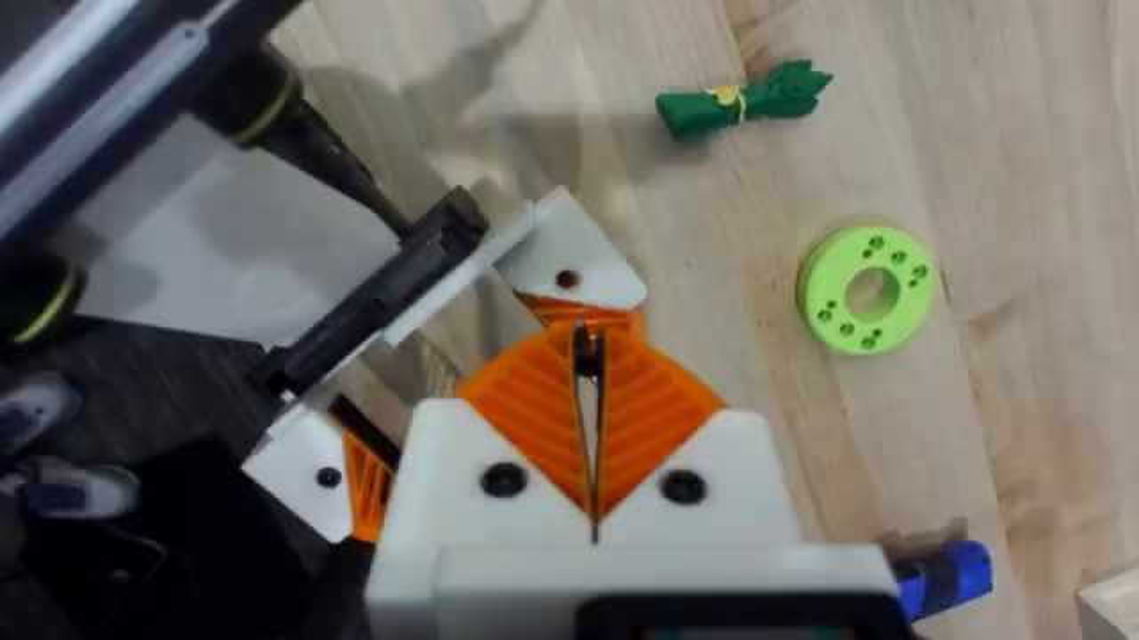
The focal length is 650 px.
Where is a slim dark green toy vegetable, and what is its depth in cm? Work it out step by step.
Location: (776, 96)
Opposite edges: (660, 115), (827, 82)
Apparent size = √((827 − 660)² + (115 − 82)²) = 170 px
Real size ≈ 10.0 cm
Distance from the camera = focal length × real size ÷ apparent size = 650 × 10.0 ÷ 170 = 38.2 cm
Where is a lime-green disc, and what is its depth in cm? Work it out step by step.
Location: (864, 322)
Opposite edges: (818, 337), (915, 240)
Apparent size = √((915 − 818)² + (337 − 240)²) = 137 px
Real size ≈ 8.7 cm
Distance from the camera = focal length × real size ÷ apparent size = 650 × 8.7 ÷ 137 = 41.3 cm
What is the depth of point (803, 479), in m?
0.487
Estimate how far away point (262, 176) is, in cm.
17.2
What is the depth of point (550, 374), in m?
0.174
